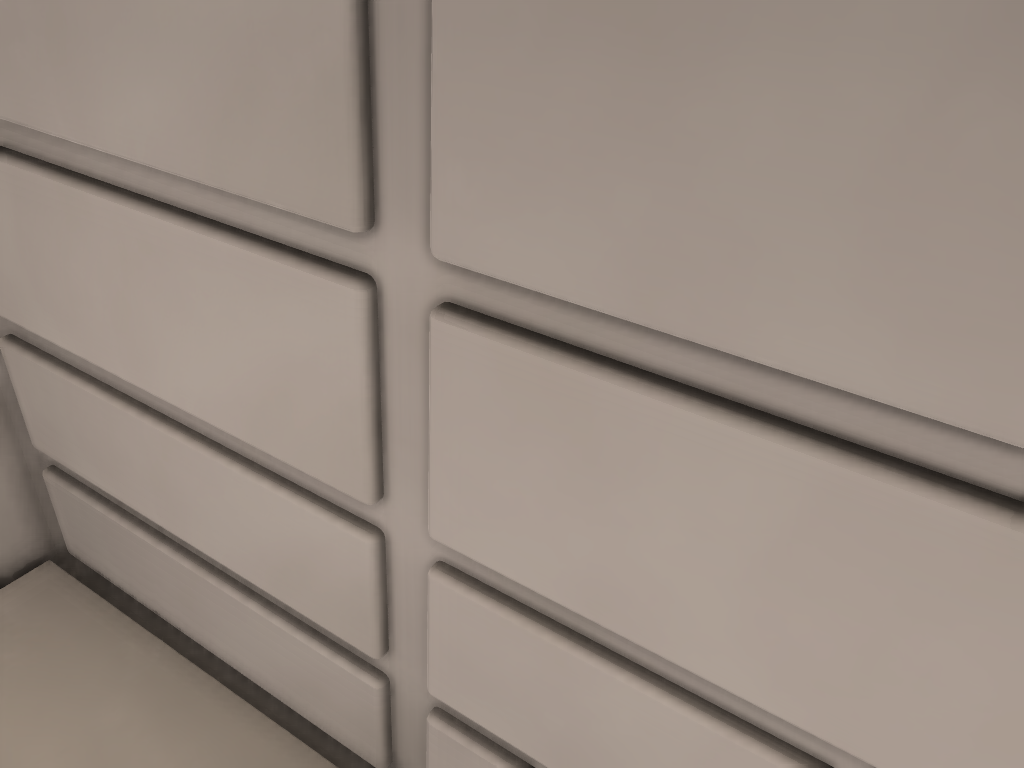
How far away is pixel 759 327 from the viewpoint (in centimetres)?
35.2

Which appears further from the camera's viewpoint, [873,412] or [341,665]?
[341,665]

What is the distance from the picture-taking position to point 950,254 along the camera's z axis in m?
0.30

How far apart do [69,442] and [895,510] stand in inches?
32.09

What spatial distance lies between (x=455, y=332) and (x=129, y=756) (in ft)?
2.05

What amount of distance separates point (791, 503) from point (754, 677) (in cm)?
12.7

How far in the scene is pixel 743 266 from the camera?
0.34 metres

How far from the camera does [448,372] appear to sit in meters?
0.47

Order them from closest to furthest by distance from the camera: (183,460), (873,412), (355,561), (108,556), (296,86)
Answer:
(873,412), (296,86), (355,561), (183,460), (108,556)

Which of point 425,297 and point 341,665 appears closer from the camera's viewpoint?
point 425,297

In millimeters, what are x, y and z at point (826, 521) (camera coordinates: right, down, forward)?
(155, 68, 377)

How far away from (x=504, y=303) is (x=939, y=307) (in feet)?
0.74

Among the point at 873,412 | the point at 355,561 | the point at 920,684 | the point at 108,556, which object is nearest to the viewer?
the point at 873,412

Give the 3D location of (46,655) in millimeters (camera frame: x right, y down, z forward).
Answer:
(-528, 308, 867)

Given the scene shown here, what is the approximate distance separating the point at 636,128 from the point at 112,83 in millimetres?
392

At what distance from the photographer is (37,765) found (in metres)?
0.76

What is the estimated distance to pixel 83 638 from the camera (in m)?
0.89

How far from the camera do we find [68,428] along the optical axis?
0.82 metres

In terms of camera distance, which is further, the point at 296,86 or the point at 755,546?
the point at 296,86

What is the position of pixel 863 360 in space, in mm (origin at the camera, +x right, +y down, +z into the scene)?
(153, -10, 333)

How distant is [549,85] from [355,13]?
0.12m

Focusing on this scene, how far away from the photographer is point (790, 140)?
0.31 m

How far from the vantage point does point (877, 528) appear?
0.36 metres
